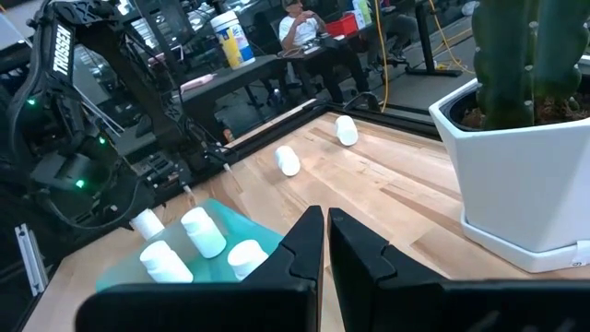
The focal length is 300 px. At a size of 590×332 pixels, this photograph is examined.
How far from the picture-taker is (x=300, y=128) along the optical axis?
800 mm

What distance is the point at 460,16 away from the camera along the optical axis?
12.388 feet

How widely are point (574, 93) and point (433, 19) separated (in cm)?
368.3

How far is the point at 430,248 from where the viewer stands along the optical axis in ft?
1.02

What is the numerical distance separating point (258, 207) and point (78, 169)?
0.877 feet

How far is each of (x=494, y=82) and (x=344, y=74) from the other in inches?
140.31

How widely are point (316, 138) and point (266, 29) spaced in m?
3.20

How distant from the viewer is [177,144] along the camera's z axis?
0.67 meters

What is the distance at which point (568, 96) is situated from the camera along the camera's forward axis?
0.21 meters

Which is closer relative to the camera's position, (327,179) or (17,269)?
(327,179)

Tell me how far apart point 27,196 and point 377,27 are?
8.965ft

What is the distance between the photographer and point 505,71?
21.3 cm

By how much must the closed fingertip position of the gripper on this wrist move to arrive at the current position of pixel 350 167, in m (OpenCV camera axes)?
(0.077, -0.018, 0.411)

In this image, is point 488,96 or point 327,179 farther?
point 327,179

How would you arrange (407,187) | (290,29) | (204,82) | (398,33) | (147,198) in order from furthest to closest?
(398,33), (290,29), (204,82), (147,198), (407,187)

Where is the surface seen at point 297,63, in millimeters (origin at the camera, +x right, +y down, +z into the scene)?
(-31, -916, 2615)

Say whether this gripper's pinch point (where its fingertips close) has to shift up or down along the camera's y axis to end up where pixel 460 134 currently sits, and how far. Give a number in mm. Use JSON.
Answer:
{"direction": "up", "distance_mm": 43}

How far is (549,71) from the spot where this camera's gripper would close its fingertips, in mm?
216

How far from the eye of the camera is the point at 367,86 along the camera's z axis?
3.41 m

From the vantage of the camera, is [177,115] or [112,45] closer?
[112,45]

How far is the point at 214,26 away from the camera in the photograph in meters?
1.20

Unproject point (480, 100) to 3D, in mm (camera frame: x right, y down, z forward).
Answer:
(147, -54, 240)

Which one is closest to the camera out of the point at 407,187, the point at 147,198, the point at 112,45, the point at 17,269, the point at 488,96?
the point at 488,96

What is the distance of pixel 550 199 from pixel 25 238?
33.19 inches

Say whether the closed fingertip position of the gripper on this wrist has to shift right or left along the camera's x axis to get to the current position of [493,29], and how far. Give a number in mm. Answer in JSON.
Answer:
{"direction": "right", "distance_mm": 122}

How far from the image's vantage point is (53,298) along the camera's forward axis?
0.53m

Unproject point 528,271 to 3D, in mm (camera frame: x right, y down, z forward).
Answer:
(195, 89, 251)
